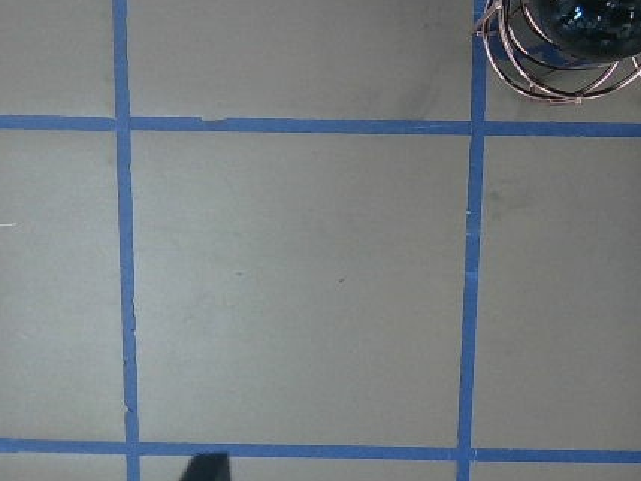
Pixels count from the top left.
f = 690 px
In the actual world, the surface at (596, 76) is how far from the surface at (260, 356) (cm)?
30.4
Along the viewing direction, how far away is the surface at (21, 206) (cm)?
50.7
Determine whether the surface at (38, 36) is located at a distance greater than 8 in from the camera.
yes
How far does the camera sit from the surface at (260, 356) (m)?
0.510
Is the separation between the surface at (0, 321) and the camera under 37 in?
yes
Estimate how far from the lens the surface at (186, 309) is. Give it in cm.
50.9
